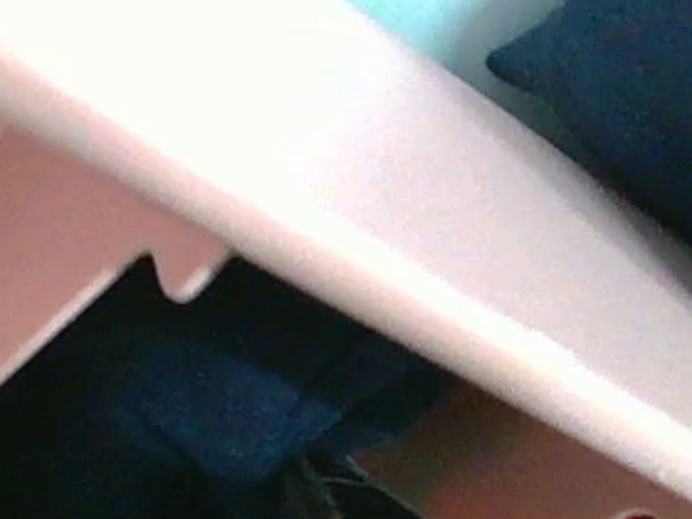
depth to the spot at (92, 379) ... 11.4 cm
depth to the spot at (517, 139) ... 14.4 cm
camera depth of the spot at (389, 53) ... 13.3 cm
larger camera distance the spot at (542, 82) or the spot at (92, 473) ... the spot at (542, 82)
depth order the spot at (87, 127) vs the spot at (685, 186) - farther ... the spot at (685, 186)
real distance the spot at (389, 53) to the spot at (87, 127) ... 7.9 cm
